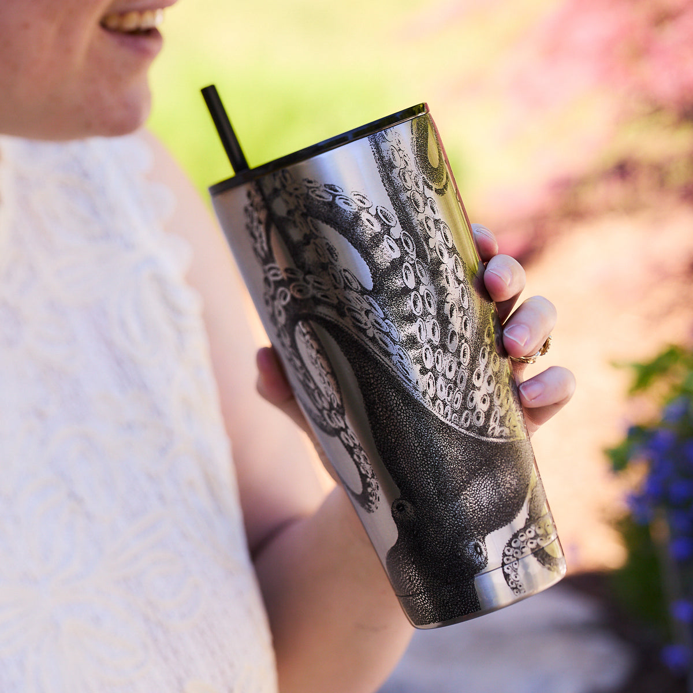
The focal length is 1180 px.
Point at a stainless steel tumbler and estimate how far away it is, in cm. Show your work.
Position in the image: (397, 361)
Opposite edges: (318, 145), (492, 607)
Span in pixels = √((492 - 318)² + (607 - 145)²) = 494 px
Real span ≈ 19.8 cm
Distance = focal length × real span / span in pixels = 1180 × 19.8 / 494 = 47.3 cm
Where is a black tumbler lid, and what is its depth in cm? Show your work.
Position in the image: (319, 149)
Opposite edges: (209, 190), (427, 105)
Span in pixels = √((427 - 209)² + (190 - 105)²) = 234 px
Real span ≈ 8.9 cm
Distance = focal length × real span / span in pixels = 1180 × 8.9 / 234 = 44.9 cm
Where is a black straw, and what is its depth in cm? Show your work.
Position in the image: (224, 129)
Opposite edges: (207, 86), (242, 170)
Span in pixels = √((242 - 207)² + (170 - 86)²) = 91 px
Real span ≈ 3.9 cm
Distance = focal length × real span / span in pixels = 1180 × 3.9 / 91 = 50.6 cm
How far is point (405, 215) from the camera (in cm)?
46.0
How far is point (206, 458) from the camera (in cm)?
65.4
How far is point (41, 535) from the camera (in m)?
0.598
